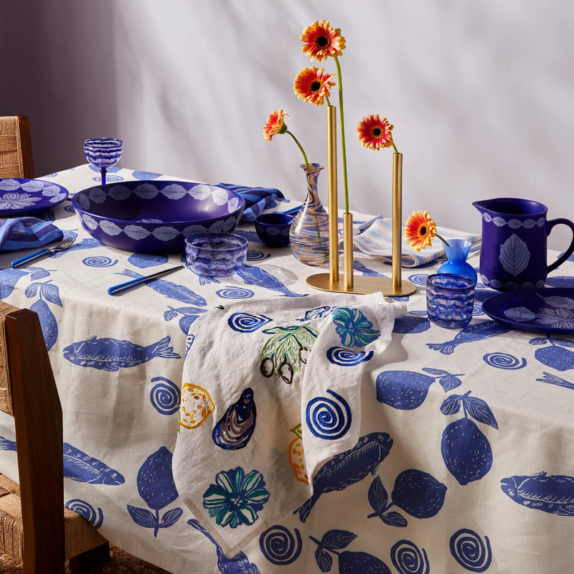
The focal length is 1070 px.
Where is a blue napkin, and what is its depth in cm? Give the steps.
Location: (254, 199)
Endpoints: (216, 184), (282, 198)
Span in pixels = √((282 − 216)² + (198 − 184)²) = 67 px
Real span ≈ 16.7 cm
Depth = focal length × real span ÷ span in pixels = 1070 × 16.7 ÷ 67 = 266.7 cm
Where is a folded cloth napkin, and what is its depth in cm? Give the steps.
Location: (274, 405)
Endpoints: (203, 525), (341, 295)
Span in pixels = √((341 − 203)² + (525 − 295)²) = 268 px
Real span ≈ 45.6 cm
Depth = focal length × real span ÷ span in pixels = 1070 × 45.6 ÷ 268 = 182.1 cm
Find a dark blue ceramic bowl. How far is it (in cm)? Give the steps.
Location: (155, 212)
Endpoints: (77, 215), (242, 211)
Span in pixels = √((242 − 77)² + (215 − 211)²) = 165 px
Real span ≈ 38.5 cm
Depth = focal length × real span ÷ span in pixels = 1070 × 38.5 ÷ 165 = 249.7 cm
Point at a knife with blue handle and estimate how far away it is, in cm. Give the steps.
Location: (140, 280)
Endpoints: (107, 293), (184, 265)
Span in pixels = √((184 − 107)² + (293 − 265)²) = 82 px
Real span ≈ 15.9 cm
Depth = focal length × real span ÷ span in pixels = 1070 × 15.9 ÷ 82 = 207.5 cm
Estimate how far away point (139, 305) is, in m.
2.025
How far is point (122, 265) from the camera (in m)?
2.227
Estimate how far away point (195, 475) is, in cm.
181.8
